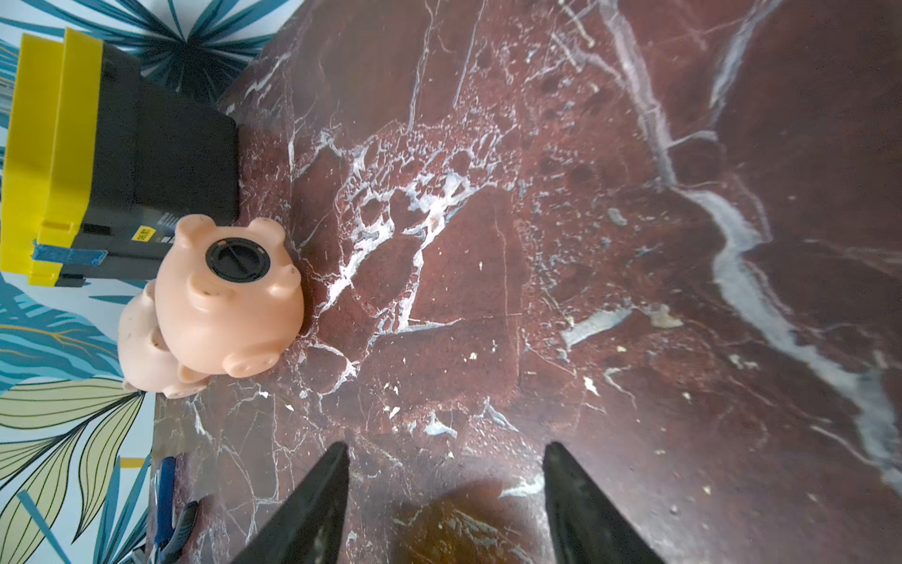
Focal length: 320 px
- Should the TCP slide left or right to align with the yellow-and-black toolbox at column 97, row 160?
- The lateral correction needed for the yellow-and-black toolbox at column 97, row 160 is to the left.
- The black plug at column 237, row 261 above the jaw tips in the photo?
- Yes.
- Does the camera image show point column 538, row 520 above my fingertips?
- No.
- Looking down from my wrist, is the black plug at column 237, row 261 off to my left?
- yes
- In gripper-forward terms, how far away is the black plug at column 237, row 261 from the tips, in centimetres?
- Depth-wise, along the approach, the black plug at column 237, row 261 lies in front of the fingers by 17 cm.
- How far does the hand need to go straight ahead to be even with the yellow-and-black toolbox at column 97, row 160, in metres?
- Projected onto the approach axis, the distance from the fingertips to the yellow-and-black toolbox at column 97, row 160 comes to 0.25 m.
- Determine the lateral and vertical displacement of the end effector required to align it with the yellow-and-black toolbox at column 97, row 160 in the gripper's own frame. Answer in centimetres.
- Aligning the claw with the yellow-and-black toolbox at column 97, row 160 in the end effector's frame takes 33 cm left and 5 cm up.
